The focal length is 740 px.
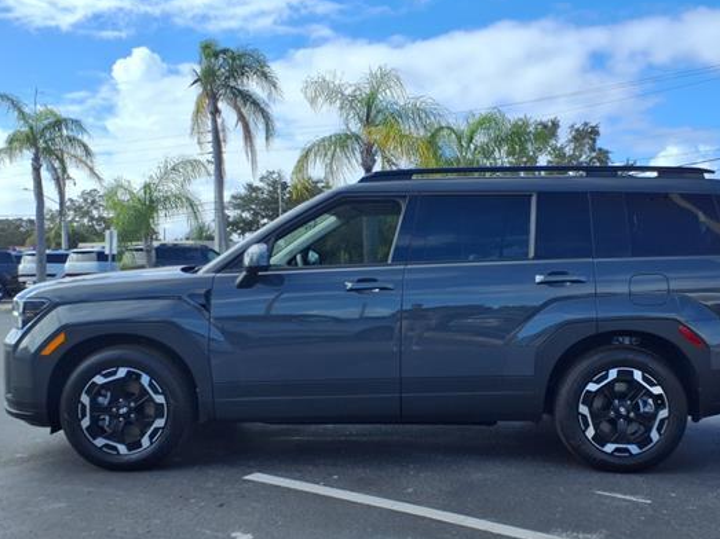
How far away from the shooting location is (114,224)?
1018 inches

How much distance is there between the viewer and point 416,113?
16543 millimetres

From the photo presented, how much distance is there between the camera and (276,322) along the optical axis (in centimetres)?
479

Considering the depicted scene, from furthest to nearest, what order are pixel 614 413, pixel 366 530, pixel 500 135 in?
pixel 500 135
pixel 614 413
pixel 366 530

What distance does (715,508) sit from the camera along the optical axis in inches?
162

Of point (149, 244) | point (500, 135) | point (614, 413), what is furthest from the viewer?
point (149, 244)

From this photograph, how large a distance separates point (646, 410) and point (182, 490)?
2.99 meters

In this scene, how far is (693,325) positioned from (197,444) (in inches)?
144

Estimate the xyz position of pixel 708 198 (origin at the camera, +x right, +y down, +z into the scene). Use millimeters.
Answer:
(2348, -479, 4900)

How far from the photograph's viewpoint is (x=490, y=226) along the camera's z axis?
4.89m

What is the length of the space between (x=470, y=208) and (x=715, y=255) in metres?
1.64

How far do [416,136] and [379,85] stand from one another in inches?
54.1

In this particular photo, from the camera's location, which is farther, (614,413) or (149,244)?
(149,244)

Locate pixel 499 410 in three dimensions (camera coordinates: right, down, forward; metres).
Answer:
(0.91, 0.92, 4.77)

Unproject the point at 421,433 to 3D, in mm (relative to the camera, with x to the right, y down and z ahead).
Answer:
(490, 1302, 5796)

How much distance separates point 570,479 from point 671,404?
0.81 metres

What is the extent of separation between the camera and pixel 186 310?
4.86 metres

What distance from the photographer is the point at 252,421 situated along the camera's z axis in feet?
16.1

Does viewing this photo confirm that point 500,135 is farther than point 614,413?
Yes

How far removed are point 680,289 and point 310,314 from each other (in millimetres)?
2405

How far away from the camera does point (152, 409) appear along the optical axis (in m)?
4.90

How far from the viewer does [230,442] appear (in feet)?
18.7
